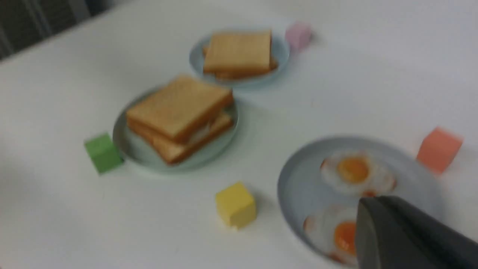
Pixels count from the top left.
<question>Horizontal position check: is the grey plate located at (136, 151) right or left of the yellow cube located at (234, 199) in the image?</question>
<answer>left</answer>
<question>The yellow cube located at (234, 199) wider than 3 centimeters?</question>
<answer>yes</answer>
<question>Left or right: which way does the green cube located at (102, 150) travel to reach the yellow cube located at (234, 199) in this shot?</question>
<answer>right</answer>
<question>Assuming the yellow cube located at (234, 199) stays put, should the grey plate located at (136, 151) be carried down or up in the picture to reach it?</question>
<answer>down</answer>
